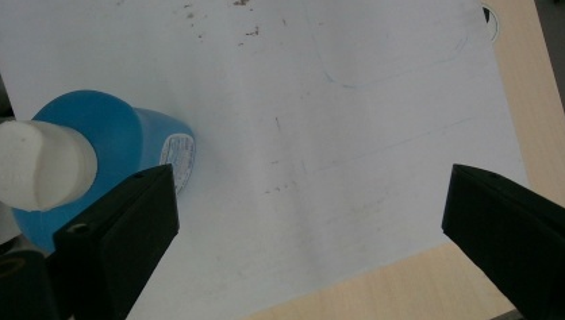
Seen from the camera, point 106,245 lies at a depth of 61 millimetres.
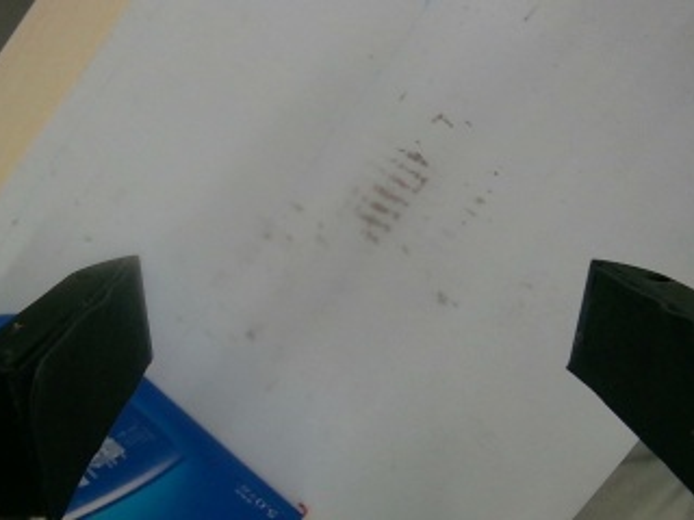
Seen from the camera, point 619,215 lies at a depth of 339 millimetres.
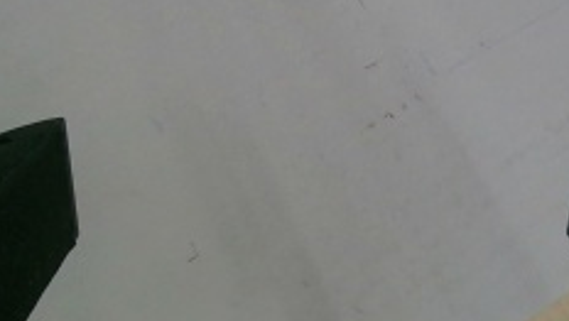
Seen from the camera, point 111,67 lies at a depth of 262 millimetres.
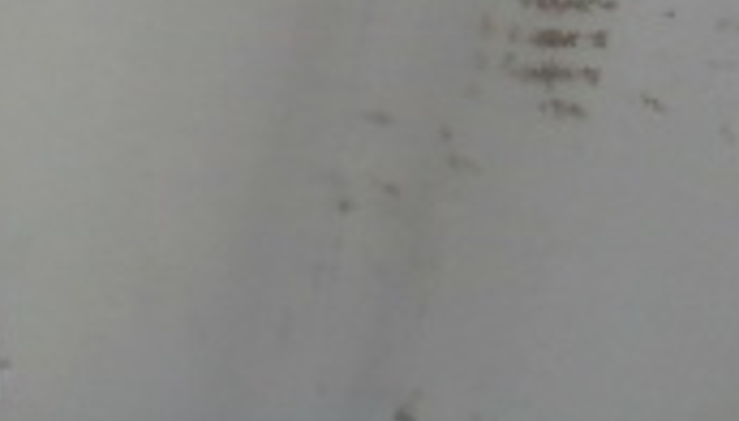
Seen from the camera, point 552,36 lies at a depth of 296 millimetres.
